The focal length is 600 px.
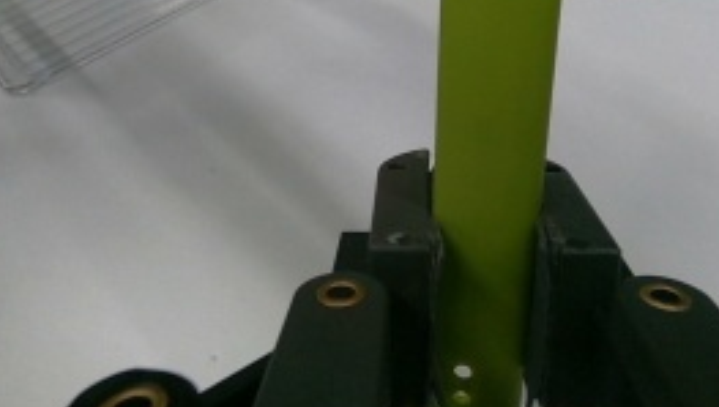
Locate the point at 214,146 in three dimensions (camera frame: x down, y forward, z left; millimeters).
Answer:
(-23, 237, 56)

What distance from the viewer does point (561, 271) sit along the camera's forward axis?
2.89 inches

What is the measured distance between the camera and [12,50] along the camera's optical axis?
0.287m

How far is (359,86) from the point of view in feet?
0.812

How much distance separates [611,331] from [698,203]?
6.00 inches

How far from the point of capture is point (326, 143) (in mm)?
230

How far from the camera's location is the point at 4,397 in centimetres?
18.6

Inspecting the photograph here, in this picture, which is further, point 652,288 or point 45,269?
point 45,269

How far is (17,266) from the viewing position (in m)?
0.214

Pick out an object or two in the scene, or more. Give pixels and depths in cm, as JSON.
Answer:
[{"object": "green case", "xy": [507, 34], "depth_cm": 7.1}]

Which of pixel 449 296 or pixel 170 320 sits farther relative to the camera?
pixel 170 320

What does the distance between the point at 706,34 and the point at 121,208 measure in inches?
9.86

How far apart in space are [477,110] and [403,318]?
29 millimetres

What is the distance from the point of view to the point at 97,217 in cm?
22.3

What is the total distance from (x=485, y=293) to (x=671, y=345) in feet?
0.094

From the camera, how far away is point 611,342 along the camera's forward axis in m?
0.070

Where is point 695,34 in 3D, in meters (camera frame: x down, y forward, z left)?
(-0.074, 0.244, -0.148)

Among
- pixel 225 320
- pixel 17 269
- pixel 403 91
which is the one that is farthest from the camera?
pixel 403 91
